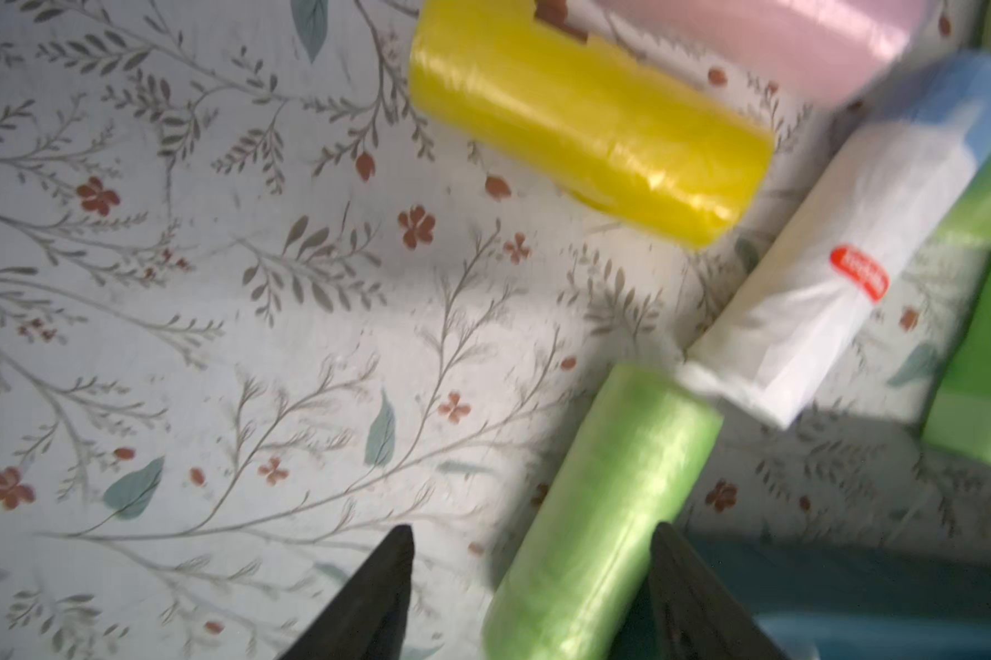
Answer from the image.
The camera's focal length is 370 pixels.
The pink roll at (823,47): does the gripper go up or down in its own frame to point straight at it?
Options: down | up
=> up
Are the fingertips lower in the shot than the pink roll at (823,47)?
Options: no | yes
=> yes
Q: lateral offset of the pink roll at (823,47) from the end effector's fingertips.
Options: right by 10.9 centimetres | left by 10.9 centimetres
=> right by 10.9 centimetres
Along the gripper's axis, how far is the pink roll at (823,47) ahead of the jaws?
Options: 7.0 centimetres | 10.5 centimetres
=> 10.5 centimetres
